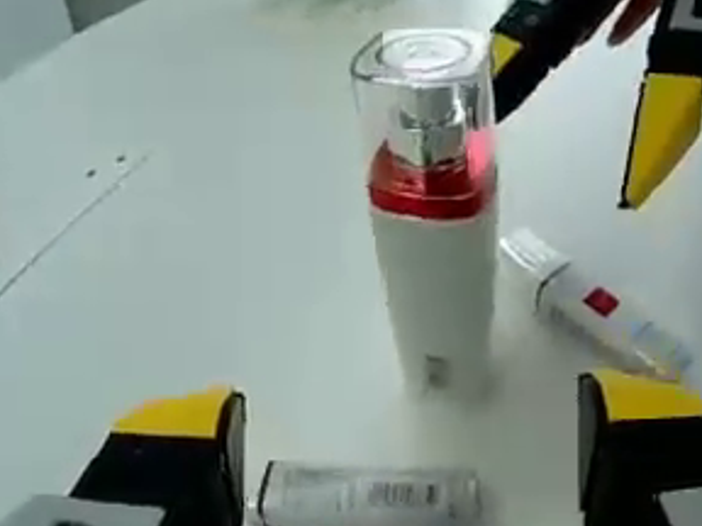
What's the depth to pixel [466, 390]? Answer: 9.1 in.
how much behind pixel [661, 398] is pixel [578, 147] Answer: 10.9 in.
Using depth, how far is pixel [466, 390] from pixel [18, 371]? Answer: 11.0 in.
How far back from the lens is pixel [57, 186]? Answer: 17.8 in.
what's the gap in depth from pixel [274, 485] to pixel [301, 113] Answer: 10.9 in.
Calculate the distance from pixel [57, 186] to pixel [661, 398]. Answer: 20.4 in.
